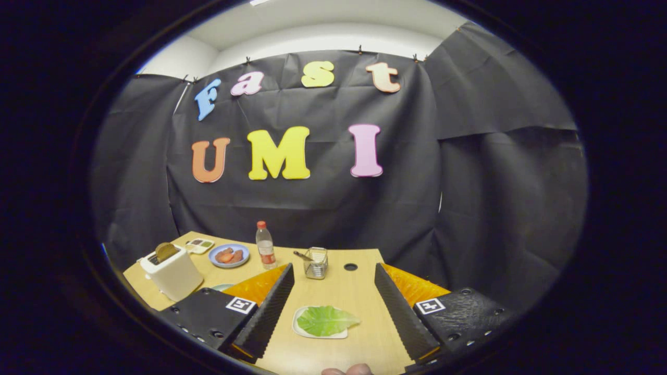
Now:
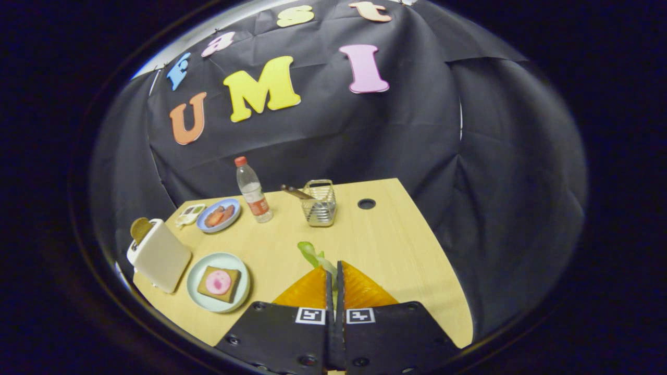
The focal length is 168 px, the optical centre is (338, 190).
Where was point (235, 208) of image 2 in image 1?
[244, 253]
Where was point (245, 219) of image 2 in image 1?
[253, 264]
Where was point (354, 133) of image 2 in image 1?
[348, 208]
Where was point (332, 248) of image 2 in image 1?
[321, 296]
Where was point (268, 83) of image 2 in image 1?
[286, 151]
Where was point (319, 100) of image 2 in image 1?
[324, 178]
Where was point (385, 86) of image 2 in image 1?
[379, 171]
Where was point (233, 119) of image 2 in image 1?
[251, 176]
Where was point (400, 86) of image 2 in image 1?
[392, 169]
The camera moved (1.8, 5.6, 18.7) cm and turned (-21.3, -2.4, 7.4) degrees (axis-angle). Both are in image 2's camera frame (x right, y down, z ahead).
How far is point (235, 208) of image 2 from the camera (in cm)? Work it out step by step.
Match in image 1: (244, 253)
Lens distortion: too large to triangulate
Depth by eye ≈ 57.1 cm
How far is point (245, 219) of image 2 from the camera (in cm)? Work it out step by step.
Match in image 1: (253, 264)
Lens distortion: too large to triangulate
Depth by eye ≈ 52.4 cm
